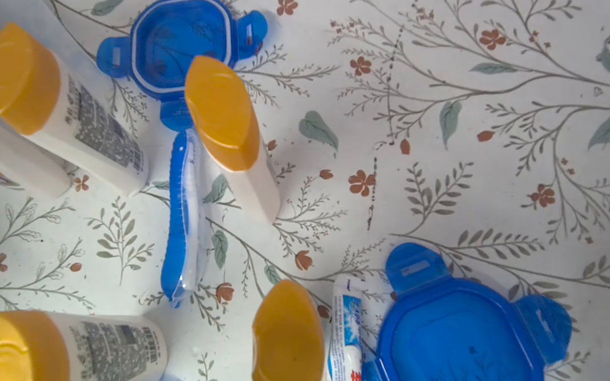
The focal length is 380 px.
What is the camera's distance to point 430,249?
0.244 m

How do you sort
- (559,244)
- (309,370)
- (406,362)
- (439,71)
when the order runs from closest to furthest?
(309,370) → (406,362) → (559,244) → (439,71)

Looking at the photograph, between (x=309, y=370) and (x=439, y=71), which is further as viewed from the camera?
(x=439, y=71)

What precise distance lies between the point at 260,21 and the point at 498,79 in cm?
16.8

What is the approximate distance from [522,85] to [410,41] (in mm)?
78

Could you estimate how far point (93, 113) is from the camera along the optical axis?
0.193 metres

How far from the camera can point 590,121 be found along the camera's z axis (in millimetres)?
266

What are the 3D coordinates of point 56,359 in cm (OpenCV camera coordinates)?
(-8.9, 5.7, 12.7)

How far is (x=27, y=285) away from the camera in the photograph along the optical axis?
24.1cm

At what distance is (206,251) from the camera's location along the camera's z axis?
24.5cm

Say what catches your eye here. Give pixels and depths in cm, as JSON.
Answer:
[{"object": "small toothpaste tube", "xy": [343, 373], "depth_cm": 20.9}, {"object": "white bottle", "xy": [288, 357], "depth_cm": 11.6}, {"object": "glossy blue lid", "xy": [462, 362], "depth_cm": 22.2}]

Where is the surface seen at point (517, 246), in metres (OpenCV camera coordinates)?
(0.125, 0.032, 0.245)

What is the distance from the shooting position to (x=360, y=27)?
0.956ft

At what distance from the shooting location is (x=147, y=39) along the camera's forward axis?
0.955 feet

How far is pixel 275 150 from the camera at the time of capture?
26.5 centimetres

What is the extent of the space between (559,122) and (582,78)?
3.5 centimetres

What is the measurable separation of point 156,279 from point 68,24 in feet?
0.703

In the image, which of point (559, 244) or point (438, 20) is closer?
point (559, 244)
